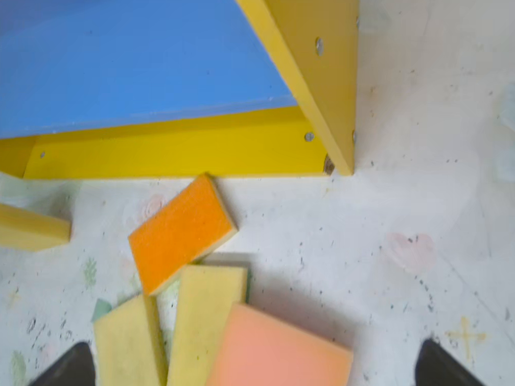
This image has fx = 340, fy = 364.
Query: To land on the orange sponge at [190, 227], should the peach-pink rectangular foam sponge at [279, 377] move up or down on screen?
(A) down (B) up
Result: (B)
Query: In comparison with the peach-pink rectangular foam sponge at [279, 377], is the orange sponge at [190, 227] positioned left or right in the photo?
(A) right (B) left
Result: (B)
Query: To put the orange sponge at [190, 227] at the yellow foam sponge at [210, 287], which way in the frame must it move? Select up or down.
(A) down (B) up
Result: (A)
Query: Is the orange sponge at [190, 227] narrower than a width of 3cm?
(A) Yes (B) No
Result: (B)
